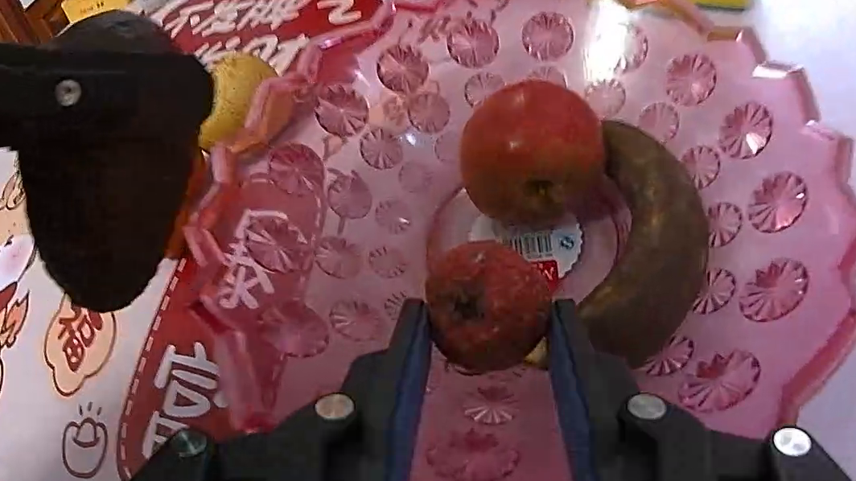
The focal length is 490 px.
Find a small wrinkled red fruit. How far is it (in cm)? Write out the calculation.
Location: (486, 305)
Edges: (478, 240), (505, 368)
Size in pixels = √((505 - 478)² + (368 - 240)²) = 131 px
Actual size ≈ 3.2 cm
Distance from the camera = focal length × actual size / size in pixels = 490 × 3.2 / 131 = 12.0 cm
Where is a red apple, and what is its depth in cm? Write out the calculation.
Location: (529, 152)
Edges: (458, 158), (606, 150)
Size in pixels = √((606 - 458)² + (158 - 150)²) = 148 px
Actual size ≈ 6.4 cm
Distance from the camera = focal length × actual size / size in pixels = 490 × 6.4 / 148 = 21.2 cm
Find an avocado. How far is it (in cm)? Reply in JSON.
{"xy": [101, 227], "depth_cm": 8.8}
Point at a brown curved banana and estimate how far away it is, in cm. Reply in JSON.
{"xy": [656, 227], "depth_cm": 18.3}
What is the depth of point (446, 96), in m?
0.27
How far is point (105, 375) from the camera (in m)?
0.21
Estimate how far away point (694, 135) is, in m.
0.23
